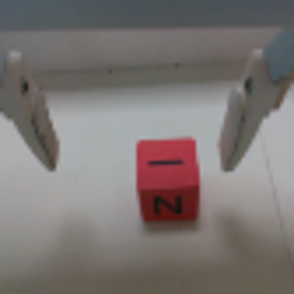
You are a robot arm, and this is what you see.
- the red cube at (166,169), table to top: 0.04 m
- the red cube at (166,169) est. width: 0.03 m
